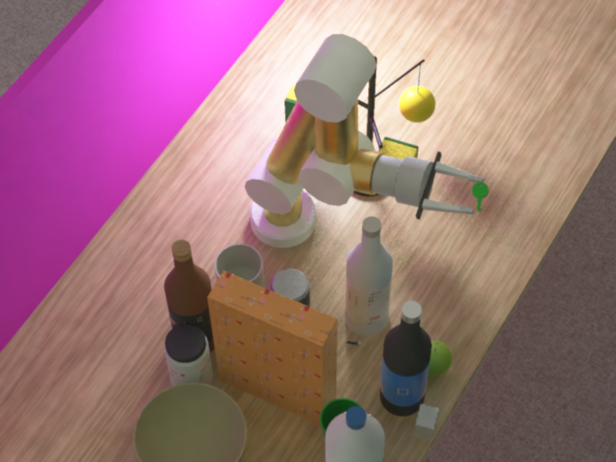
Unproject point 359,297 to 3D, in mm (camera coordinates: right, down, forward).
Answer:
(85, 110, 2264)

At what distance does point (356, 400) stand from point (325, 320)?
294 mm

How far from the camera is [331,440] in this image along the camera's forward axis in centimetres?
200.1

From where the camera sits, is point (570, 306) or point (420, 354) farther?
point (570, 306)

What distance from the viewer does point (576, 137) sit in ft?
8.508

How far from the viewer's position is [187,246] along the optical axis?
2.119 metres

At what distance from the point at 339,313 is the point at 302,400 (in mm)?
220

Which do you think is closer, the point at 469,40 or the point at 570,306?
the point at 469,40

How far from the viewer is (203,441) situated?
226.4cm

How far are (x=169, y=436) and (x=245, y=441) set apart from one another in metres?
0.152

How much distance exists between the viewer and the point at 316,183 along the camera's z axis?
7.204ft

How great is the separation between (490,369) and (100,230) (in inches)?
40.39

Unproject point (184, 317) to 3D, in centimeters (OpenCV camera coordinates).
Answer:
(-20.2, 14.1, 223.0)

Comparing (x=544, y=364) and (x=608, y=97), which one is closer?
(x=608, y=97)

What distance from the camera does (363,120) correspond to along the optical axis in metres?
2.620

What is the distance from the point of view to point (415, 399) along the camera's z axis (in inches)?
88.27

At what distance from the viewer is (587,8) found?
2.764 metres

